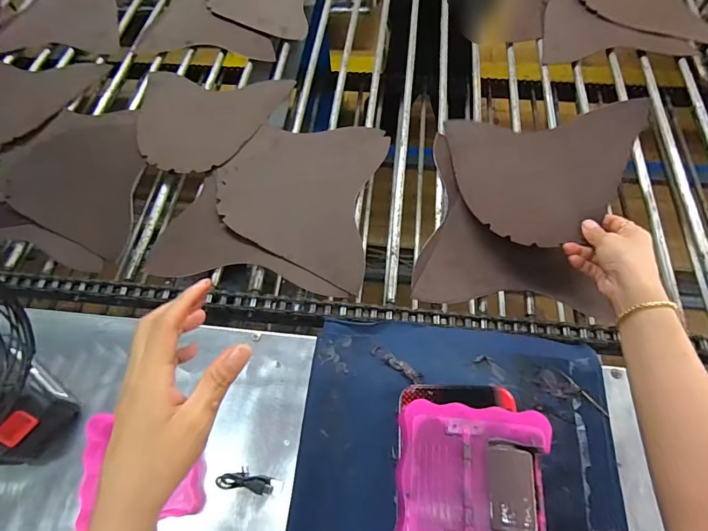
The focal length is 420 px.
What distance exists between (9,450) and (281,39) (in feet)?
2.403

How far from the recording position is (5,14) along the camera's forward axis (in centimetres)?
83.8

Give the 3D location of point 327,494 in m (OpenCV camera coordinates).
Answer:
(-0.025, 0.219, 0.397)

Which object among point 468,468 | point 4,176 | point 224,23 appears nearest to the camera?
point 468,468

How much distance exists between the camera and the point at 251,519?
0.399 m

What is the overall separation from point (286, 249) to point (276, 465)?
0.855 ft

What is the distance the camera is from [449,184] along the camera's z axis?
1.926 ft

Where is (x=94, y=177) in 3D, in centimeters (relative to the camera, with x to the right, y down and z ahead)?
(-39.0, -13.2, 62.4)

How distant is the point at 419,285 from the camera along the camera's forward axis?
1.696 feet

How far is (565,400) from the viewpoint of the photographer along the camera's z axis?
434mm

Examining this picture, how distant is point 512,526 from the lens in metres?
0.278

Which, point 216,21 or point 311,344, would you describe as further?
point 216,21

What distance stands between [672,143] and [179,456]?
29.53 inches

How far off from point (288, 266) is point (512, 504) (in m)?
0.361

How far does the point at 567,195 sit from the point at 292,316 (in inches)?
15.03

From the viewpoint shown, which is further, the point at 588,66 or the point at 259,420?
the point at 588,66

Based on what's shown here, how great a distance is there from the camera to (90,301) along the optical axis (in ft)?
1.735

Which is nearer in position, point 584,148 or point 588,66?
point 584,148

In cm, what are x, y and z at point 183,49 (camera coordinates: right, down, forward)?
(-31.6, -39.9, 76.8)

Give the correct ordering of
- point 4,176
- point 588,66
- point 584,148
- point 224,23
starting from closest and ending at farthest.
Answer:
1. point 584,148
2. point 4,176
3. point 588,66
4. point 224,23

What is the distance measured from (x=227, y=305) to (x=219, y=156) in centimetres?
25.0

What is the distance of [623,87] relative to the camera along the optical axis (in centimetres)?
67.9

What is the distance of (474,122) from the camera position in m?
0.647
